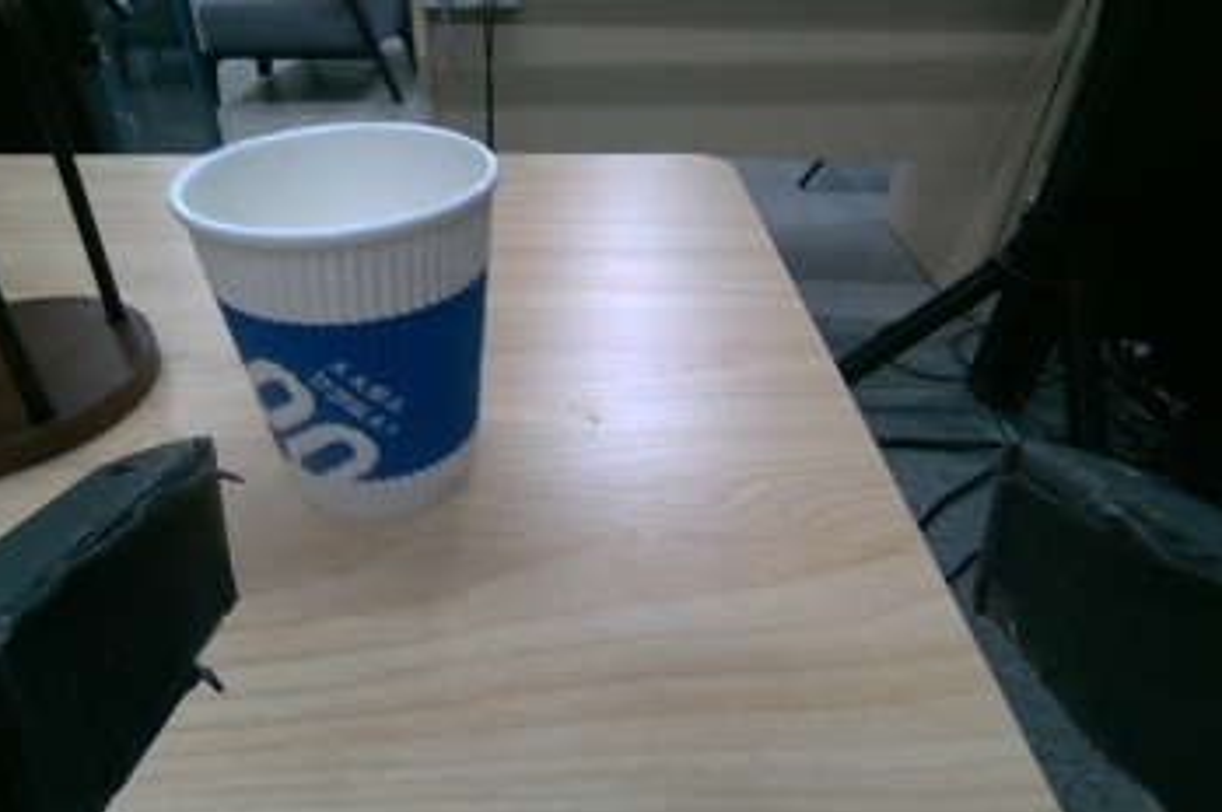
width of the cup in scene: 0.064 m
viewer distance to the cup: 0.171 m
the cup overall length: 0.106 m
